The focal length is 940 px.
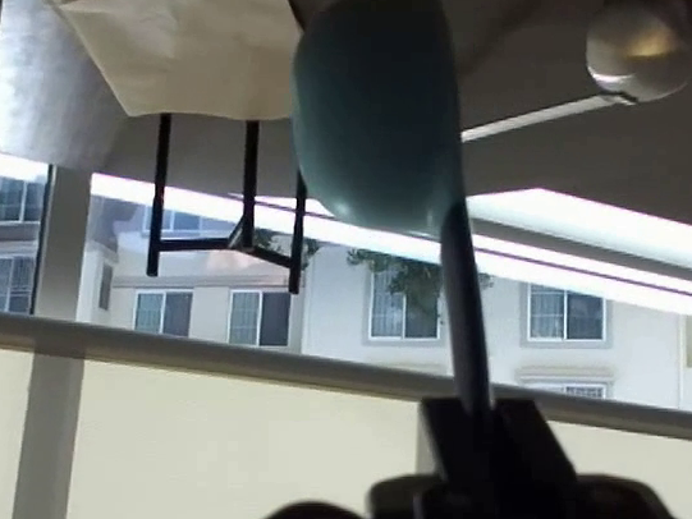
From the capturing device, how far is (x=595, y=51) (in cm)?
48.4

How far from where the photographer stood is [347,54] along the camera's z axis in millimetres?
174

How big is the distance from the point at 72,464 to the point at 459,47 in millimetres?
800

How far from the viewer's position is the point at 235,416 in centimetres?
125.6

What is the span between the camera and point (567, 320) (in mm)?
2074

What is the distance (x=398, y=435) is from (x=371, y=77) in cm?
123.3

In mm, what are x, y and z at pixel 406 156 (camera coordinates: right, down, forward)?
(11, -18, 173)

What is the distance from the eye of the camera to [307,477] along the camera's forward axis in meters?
1.286

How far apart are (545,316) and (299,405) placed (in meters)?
0.912

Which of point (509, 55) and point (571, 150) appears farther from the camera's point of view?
point (571, 150)

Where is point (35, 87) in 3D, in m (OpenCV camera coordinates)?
(-0.219, -0.121, 0.666)

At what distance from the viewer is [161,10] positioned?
541 mm

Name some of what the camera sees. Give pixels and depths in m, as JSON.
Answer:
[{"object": "napkin holder", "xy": [188, 30], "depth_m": 0.557}]

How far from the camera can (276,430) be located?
127.9cm

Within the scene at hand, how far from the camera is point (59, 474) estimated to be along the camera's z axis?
113.6 cm

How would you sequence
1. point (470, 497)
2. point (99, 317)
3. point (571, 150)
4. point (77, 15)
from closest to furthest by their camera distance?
1. point (470, 497)
2. point (77, 15)
3. point (571, 150)
4. point (99, 317)

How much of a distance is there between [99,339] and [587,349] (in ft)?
4.020

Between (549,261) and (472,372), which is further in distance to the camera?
(549,261)
